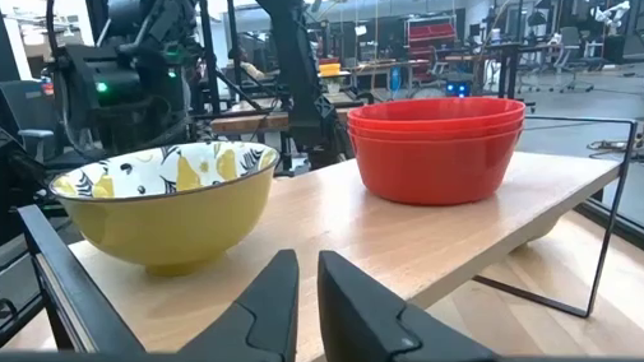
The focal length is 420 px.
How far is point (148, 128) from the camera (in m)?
0.435
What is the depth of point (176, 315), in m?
0.185
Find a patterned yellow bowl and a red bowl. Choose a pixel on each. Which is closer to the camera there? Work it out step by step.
Patterned yellow bowl: pixel (163, 204), depth ≈ 17.2 cm
Red bowl: pixel (425, 172), depth ≈ 26.7 cm
Depths: 17.2 < 26.7
Answer: patterned yellow bowl
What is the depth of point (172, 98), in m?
0.440
